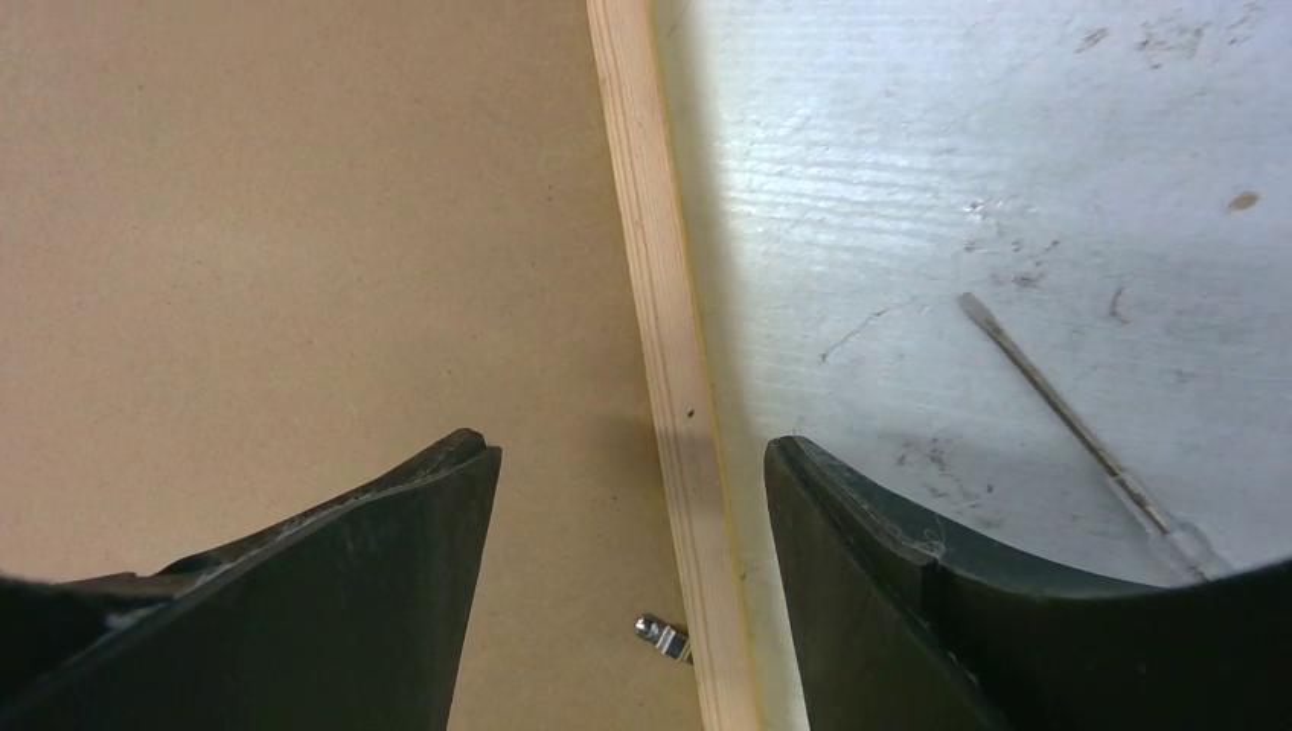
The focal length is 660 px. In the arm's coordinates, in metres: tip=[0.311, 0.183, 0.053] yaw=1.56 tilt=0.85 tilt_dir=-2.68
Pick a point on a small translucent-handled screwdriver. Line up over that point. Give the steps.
Small translucent-handled screwdriver: pixel (1176, 541)
Going straight down, the gripper lands at: (696, 412)
Gap right in the picture ≈ 0.112 m
Gap up in the picture ≈ -0.020 m
Picture right, in the arm's axes = (cos(yaw), sin(yaw)) = (cos(1.56), sin(1.56)) = (0.011, 1.000)
Picture up, in the arm's axes = (-sin(yaw), cos(yaw)) = (-1.000, 0.011)
Move = gap right × picture right + gap up × picture up = 0.112 × (0.011, 1.000) + (-0.020) × (-1.000, 0.011) = (0.021, 0.112) m
Target = tip + move = (0.311, 0.183) + (0.021, 0.112) = (0.332, 0.295) m
Length of the move = √(0.021² + 0.112²) = 0.114 m
Lined up before moving (within 0.02 m)? 0.114 ≥ 0.02, so no
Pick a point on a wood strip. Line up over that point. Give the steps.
Wood strip: pixel (625, 128)
Going straight down, the gripper lands at: (696, 412)
Gap right in the picture ≈ -0.022 m
Gap up in the picture ≈ 0.078 m
Picture right, in the arm's axes = (cos(yaw), sin(yaw)) = (cos(1.56), sin(1.56)) = (0.011, 1.000)
Picture up, in the arm's axes = (-sin(yaw), cos(yaw)) = (-1.000, 0.011)
Move = gap right × picture right + gap up × picture up = -0.022 × (0.011, 1.000) + 0.078 × (-1.000, 0.011) = (-0.078, -0.021) m
Target = tip + move = (0.311, 0.183) + (-0.078, -0.021) = (0.233, 0.162) m
Length of the move = √((-0.078)² + (-0.021)²) = 0.081 m
Lined up before moving (within 0.02 m)? 0.081 ≥ 0.02, so no
